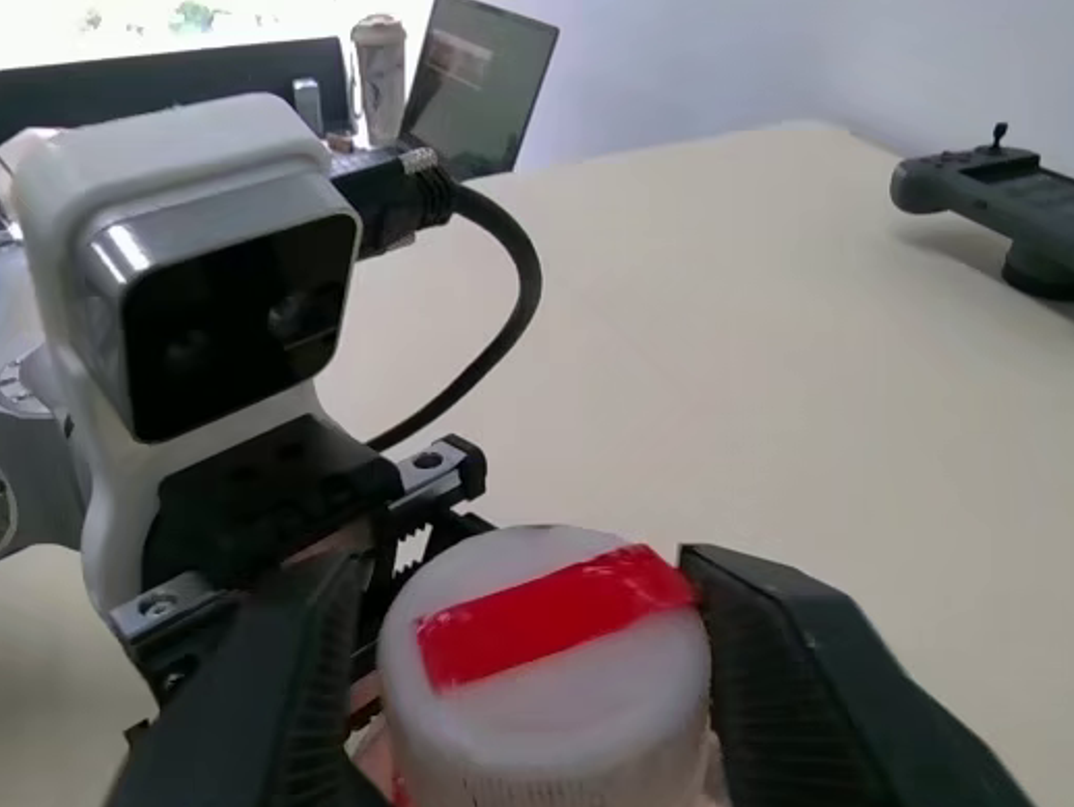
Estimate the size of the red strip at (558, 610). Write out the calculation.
Real size ≈ 3.2 cm
Opposite edges: (424, 658), (674, 570)
Size in pixels = √((674 − 424)² + (658 − 570)²) = 265 px
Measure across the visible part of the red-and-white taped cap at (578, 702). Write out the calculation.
Real size ≈ 3.6 cm
Opposite edges: (386, 702), (705, 702)
Size in pixels = 705 − 386 = 319 px
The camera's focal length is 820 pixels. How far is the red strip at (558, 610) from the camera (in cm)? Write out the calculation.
Distance = focal length × real size / size in pixels = 820 × 3.2 / 265 = 9.9 cm
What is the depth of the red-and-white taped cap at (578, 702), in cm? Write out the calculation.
Distance = focal length × real size / size in pixels = 820 × 3.6 / 319 = 9.3 cm
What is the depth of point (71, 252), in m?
0.111
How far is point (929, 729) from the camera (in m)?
0.064
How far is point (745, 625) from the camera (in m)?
0.087
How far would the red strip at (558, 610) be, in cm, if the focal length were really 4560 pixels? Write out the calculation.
Distance = focal length × real size / size in pixels = 4560 × 3.2 / 265 = 55.1 cm
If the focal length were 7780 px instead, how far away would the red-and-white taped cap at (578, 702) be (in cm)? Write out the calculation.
Distance = focal length × real size / size in pixels = 7780 × 3.6 / 319 = 87.8 cm
